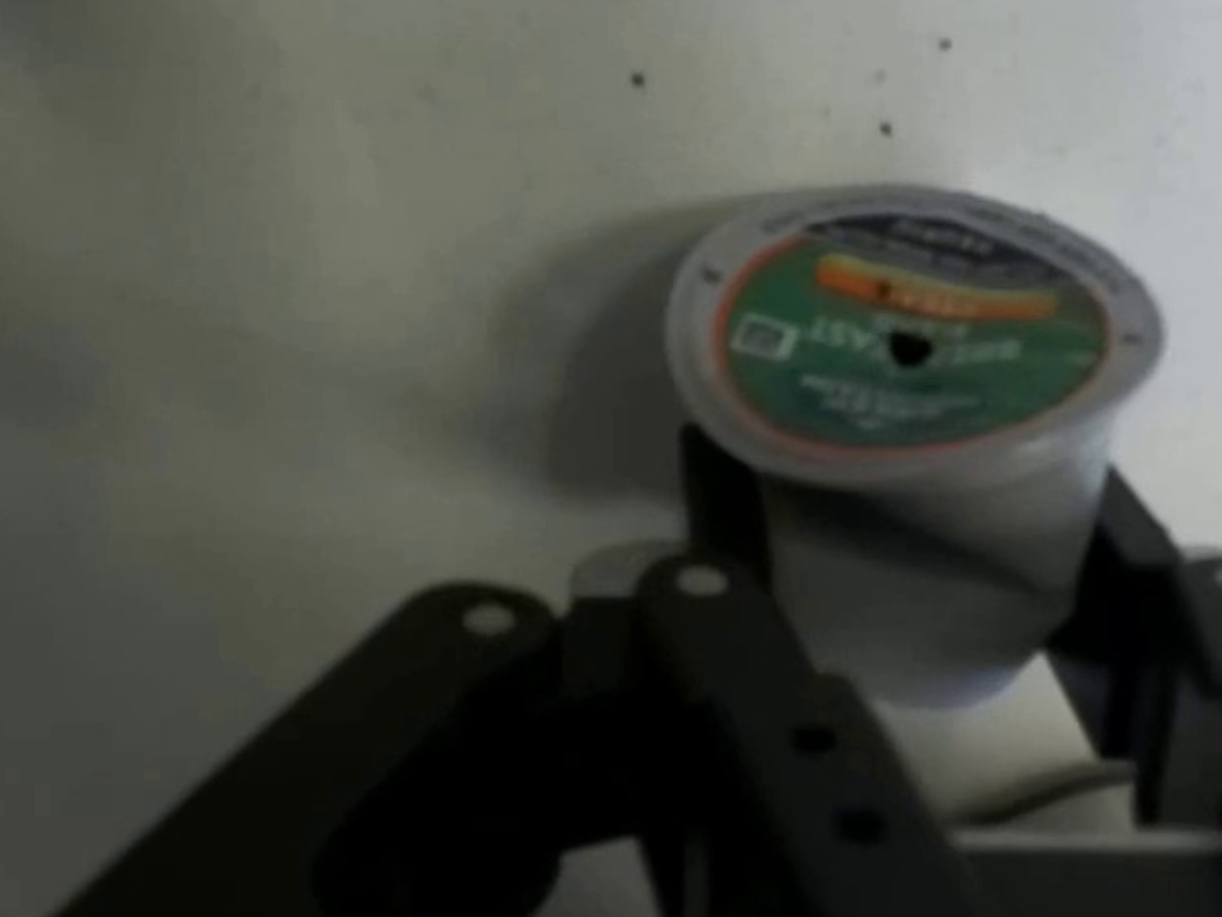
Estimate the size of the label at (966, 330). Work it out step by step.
True span ≈ 4.0 cm
Opposite edges: (717, 330), (1108, 330)
Span in the image = 1108 − 717 = 391 px
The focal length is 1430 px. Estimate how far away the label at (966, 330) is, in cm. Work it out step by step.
Depth = focal length × true span / span in the image = 1430 × 4.0 / 391 = 14.6 cm
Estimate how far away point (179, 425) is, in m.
0.175
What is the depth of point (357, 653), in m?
0.114
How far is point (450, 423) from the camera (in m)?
0.178
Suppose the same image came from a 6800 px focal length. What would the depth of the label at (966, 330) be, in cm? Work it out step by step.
Depth = focal length × true span / span in the image = 6800 × 4.0 / 391 = 69.6 cm
